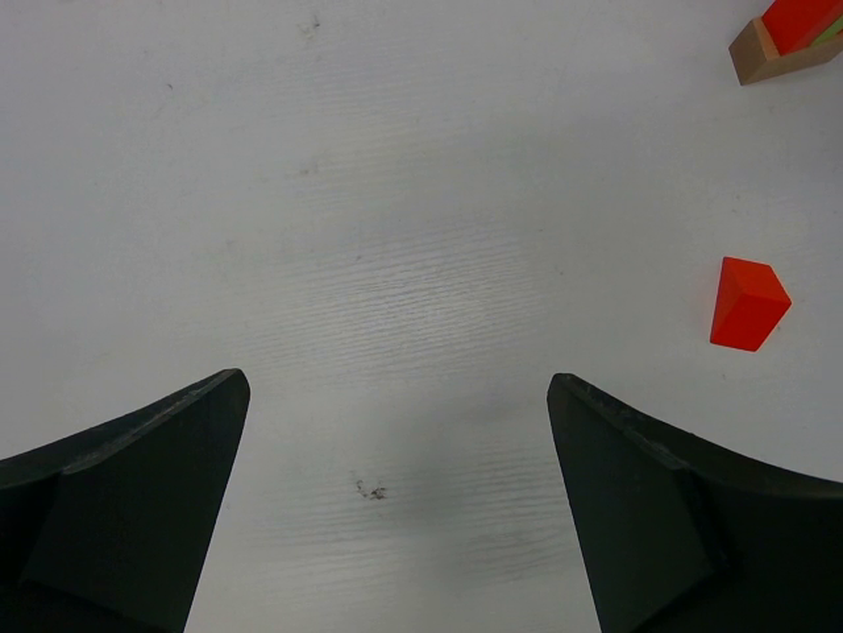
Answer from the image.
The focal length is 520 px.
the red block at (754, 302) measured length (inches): 1.8
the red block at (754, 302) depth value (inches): 10.0
